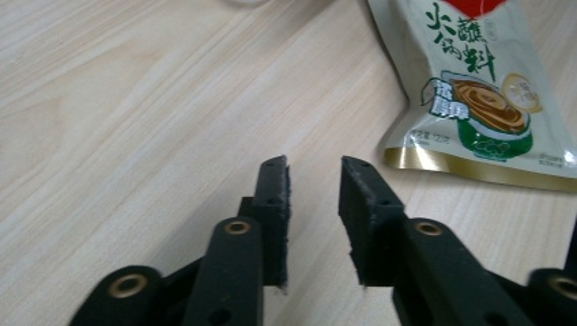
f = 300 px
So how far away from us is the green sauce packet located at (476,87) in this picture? It's 17 cm away.
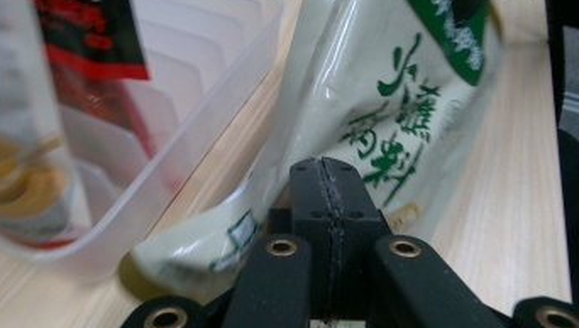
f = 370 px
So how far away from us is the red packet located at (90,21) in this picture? It's 14 cm away.
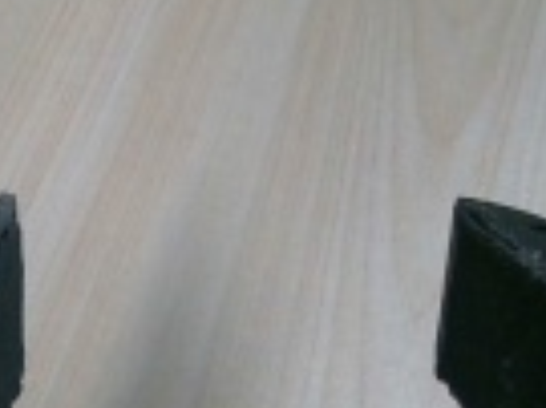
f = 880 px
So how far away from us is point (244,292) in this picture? It's 17 cm away.
